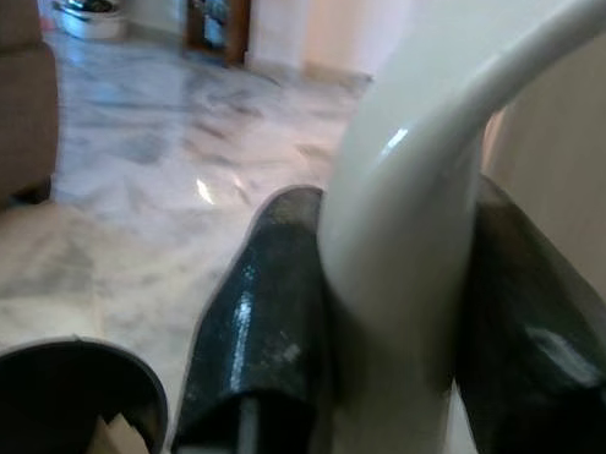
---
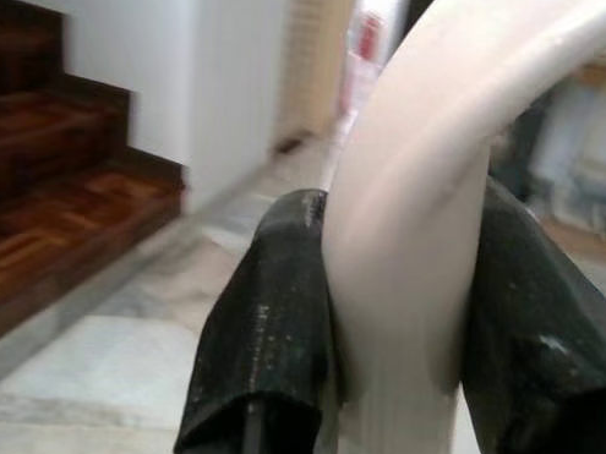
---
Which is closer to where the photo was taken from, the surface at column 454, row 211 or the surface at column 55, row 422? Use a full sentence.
Between the surface at column 454, row 211 and the surface at column 55, row 422, the one closer to the camera is the surface at column 454, row 211.
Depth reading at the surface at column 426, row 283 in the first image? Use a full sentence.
In camera coordinates, the surface at column 426, row 283 in the first image has a depth of 2.4 inches.
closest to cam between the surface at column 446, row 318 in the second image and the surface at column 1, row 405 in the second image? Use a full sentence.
Between the surface at column 446, row 318 in the second image and the surface at column 1, row 405 in the second image, the one more in the foreground is the surface at column 446, row 318 in the second image.
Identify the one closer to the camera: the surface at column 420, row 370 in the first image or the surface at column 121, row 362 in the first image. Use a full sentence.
Weighing the surface at column 420, row 370 in the first image against the surface at column 121, row 362 in the first image for camera distance, the nearer is the surface at column 420, row 370 in the first image.
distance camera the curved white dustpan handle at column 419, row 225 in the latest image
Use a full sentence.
The distance from the camera to the curved white dustpan handle at column 419, row 225 in the latest image is 2.2 inches.
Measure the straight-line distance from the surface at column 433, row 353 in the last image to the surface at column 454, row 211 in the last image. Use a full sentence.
The surface at column 454, row 211 in the last image lies at a distance from the surface at column 433, row 353 in the last image of about 0.9 inches.
